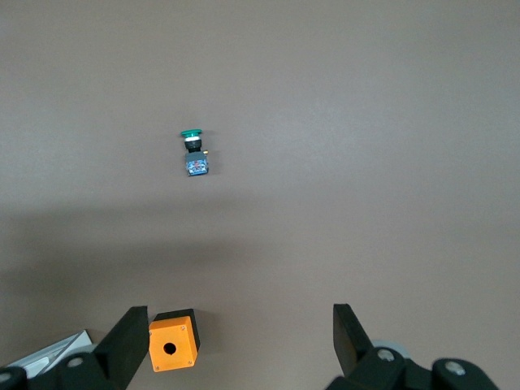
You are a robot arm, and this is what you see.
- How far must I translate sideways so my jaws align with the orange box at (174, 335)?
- left by 137 mm
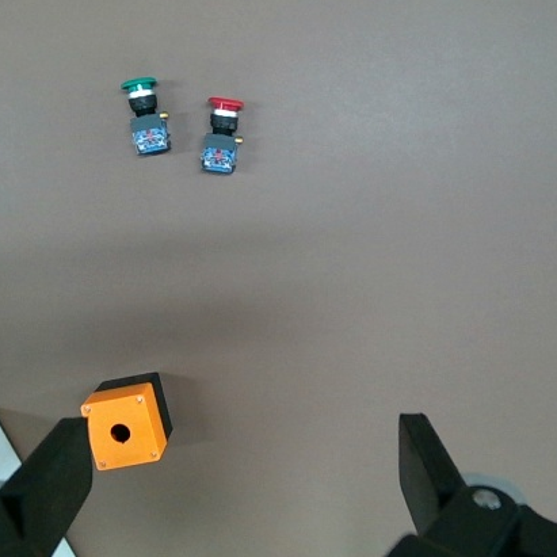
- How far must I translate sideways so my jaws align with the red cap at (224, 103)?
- left by 43 mm
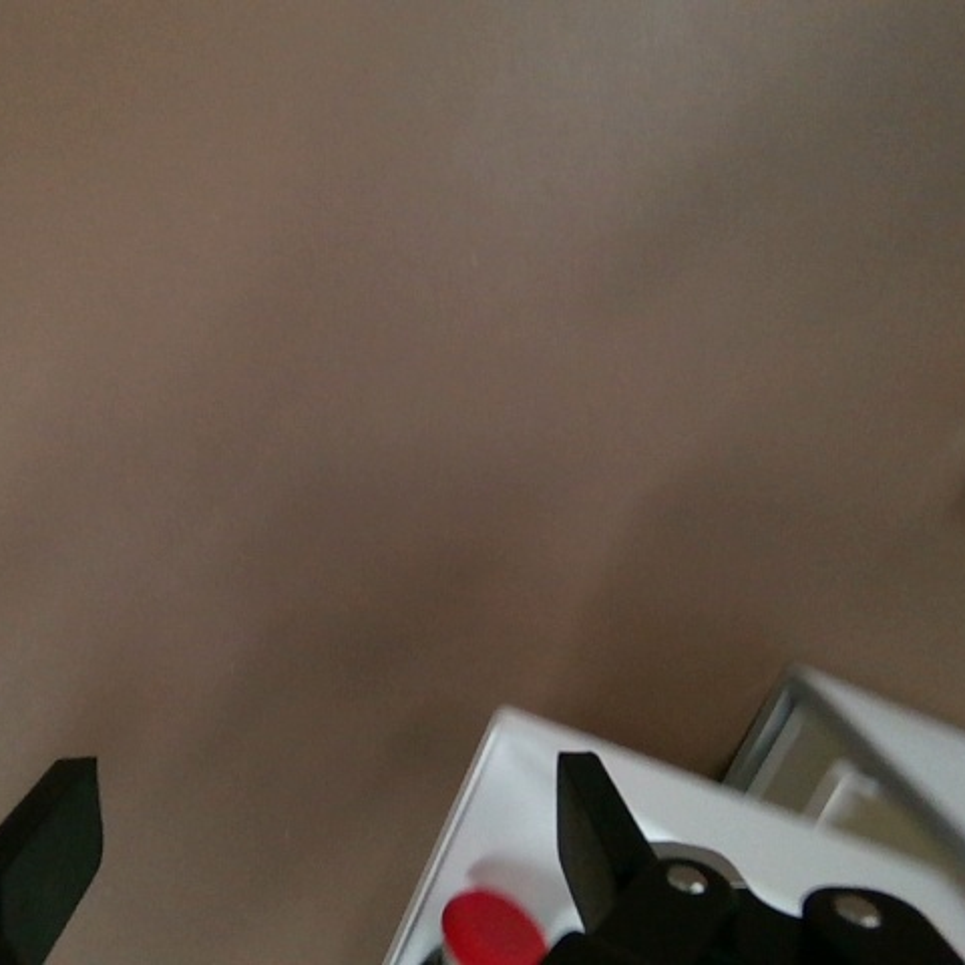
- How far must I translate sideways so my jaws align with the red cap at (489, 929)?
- right by 44 mm
